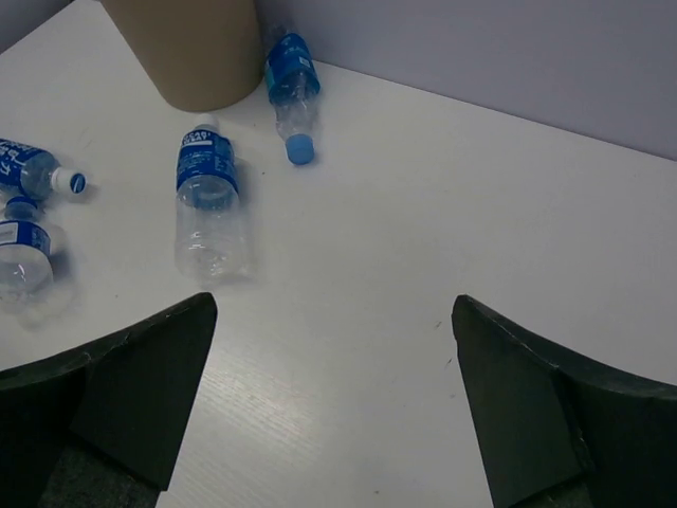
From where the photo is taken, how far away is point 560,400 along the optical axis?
0.239ft

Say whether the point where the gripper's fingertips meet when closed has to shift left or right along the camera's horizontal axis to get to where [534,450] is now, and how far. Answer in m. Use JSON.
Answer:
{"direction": "right", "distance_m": 0.043}

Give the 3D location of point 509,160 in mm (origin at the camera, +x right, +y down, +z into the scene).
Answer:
(188, -106, 482)

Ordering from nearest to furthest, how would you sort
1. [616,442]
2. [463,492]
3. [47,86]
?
[616,442] → [463,492] → [47,86]

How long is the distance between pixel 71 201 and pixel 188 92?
0.199 meters

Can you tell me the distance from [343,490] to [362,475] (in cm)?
1.9

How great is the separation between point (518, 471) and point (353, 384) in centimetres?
29.0

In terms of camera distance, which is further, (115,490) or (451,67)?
(451,67)

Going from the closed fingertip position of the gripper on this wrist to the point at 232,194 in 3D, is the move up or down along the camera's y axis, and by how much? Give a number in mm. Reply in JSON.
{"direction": "up", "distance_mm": 81}

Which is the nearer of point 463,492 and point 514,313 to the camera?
point 463,492

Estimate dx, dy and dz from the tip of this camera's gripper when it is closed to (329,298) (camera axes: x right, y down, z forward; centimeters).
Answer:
(-1.2, 2.8, 26.4)

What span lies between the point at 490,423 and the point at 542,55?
454 millimetres

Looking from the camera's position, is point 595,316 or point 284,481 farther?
point 595,316

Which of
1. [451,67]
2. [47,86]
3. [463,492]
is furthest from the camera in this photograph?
[47,86]

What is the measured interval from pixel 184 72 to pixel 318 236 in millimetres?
271

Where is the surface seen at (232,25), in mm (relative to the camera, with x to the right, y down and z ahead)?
(-137, -267, 488)

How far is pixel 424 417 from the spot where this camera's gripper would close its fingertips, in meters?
0.246

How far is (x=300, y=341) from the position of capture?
15.51 inches

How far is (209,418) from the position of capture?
365 mm

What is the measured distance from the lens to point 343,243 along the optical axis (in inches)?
17.47

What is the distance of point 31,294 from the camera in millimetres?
432

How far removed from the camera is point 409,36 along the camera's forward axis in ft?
1.645

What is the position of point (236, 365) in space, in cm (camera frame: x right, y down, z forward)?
(-10.4, 10.7, 38.7)

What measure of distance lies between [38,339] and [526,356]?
48.5 centimetres

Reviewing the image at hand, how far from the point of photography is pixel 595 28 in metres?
0.398

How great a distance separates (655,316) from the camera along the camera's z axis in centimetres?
37.7

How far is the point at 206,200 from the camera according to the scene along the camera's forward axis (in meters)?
0.452
